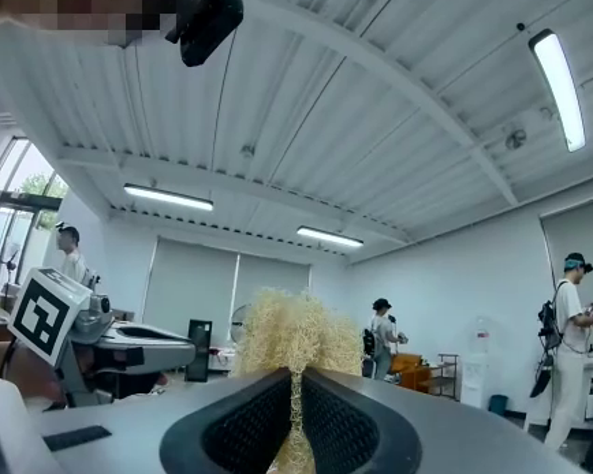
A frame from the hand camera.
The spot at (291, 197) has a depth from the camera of 2.68 m.
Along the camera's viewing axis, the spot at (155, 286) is 3.25 m out.
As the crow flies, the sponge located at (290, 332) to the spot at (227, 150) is 2.32 m.
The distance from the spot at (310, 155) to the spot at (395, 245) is 2.59 m.
